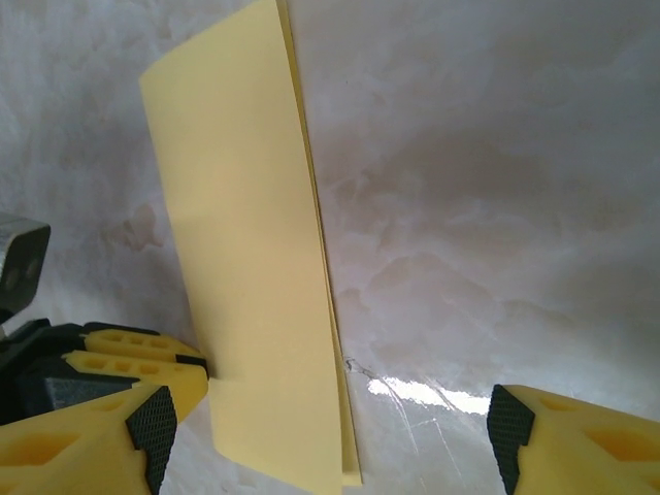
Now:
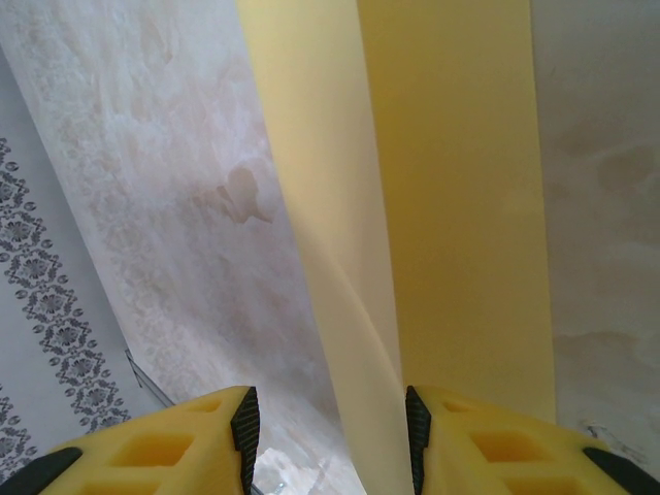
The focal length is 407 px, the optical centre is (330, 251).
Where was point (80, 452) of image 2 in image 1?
on the gripper
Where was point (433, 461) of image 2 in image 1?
on the gripper
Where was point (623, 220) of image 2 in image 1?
[344, 220]
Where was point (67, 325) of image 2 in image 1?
out of view
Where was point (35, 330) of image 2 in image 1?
out of view
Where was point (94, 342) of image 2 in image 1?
out of view
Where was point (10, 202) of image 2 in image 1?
out of view
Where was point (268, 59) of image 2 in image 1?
[173, 128]
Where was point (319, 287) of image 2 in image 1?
[191, 294]
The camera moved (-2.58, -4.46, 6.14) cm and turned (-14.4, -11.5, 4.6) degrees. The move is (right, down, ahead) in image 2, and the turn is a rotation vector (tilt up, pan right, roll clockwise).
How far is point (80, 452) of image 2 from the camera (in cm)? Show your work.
Match in image 1: it moves with the camera, so can't triangulate
Depth by eye ≈ 6.4 cm
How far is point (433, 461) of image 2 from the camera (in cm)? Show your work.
Match in image 1: it moves with the camera, so can't triangulate
Depth by eye ≈ 7.2 cm
